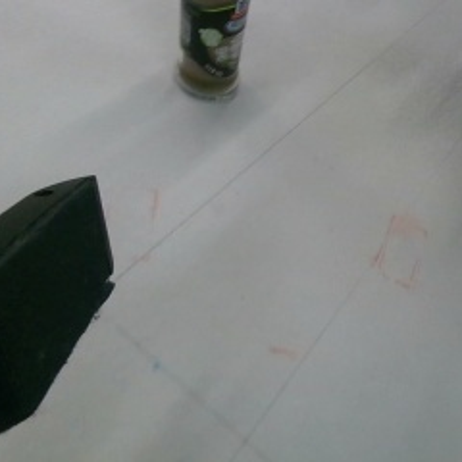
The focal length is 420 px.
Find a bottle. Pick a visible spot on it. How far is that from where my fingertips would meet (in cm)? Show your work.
Where the fingertips would meet: at (311, 213), depth ≈ 10.8 cm
Bottle: at (212, 54), depth ≈ 24.4 cm
Ahead = object depth − fingertip depth = 24.4 − 10.8 = 13.6 cm
Right of the fingertips ≈ -5.2 cm
Down from the fingertips ≈ -9.9 cm
Distance = √(ahead² + right² + down²) = √(13.6² + (-5.2)² + (-9.9)²) = 17.6 cm
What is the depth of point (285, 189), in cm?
24.8
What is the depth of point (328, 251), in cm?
23.3
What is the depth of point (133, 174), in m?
0.228
